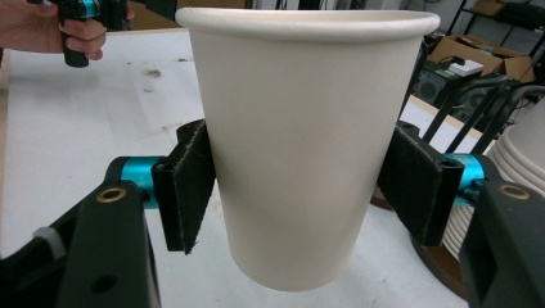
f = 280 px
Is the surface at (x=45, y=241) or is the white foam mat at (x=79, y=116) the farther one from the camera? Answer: white foam mat at (x=79, y=116)
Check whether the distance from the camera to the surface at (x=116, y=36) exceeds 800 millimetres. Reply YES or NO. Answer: NO.
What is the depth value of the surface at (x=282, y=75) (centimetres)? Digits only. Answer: 6.1
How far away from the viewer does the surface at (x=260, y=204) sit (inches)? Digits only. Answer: 3.4
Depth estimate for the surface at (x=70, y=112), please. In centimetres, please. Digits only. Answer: 31.7
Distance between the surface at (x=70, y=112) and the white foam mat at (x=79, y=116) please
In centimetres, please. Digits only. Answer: 1.4
